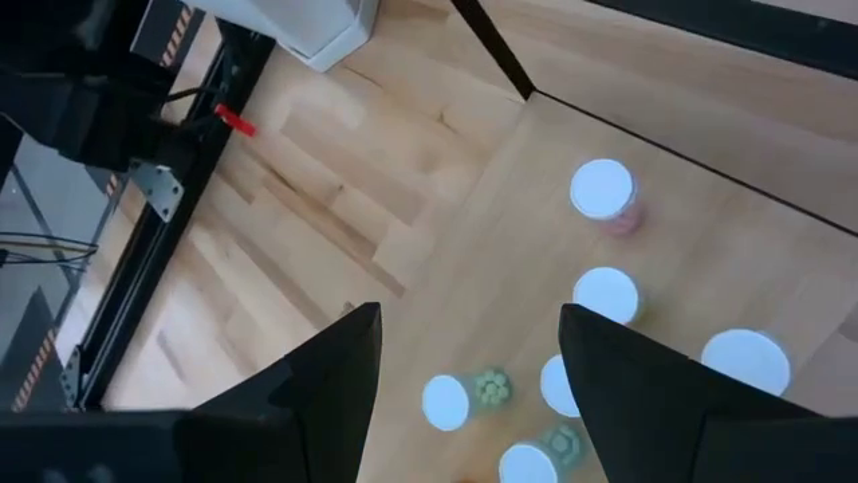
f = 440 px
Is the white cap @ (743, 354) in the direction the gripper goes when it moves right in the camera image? Yes
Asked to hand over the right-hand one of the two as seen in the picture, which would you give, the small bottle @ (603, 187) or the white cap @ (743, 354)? The white cap
